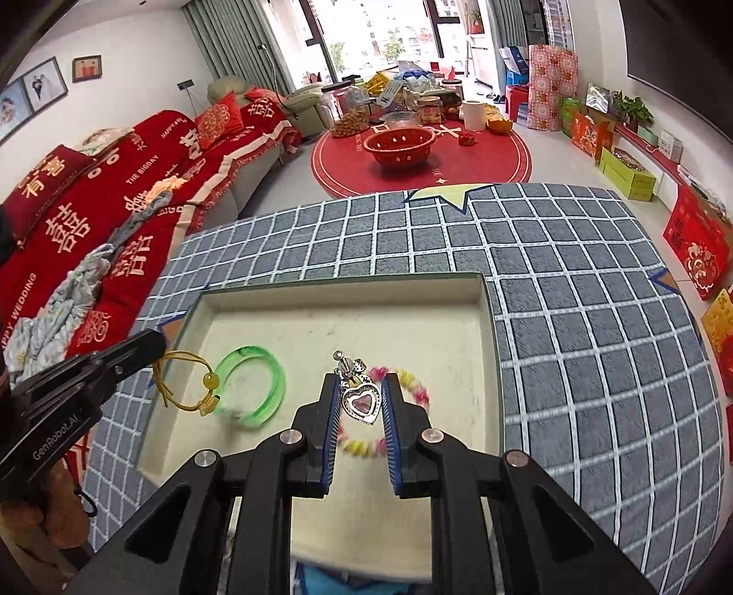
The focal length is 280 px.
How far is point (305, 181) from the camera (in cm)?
169.0
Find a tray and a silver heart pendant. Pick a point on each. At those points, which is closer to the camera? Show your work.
Tray: pixel (429, 325), depth: about 22.3 cm
Silver heart pendant: pixel (362, 401), depth: about 12.0 cm
Comparison: 12.0 < 22.3
Answer: silver heart pendant
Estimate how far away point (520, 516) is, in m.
0.042
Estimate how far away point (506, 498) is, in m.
0.052
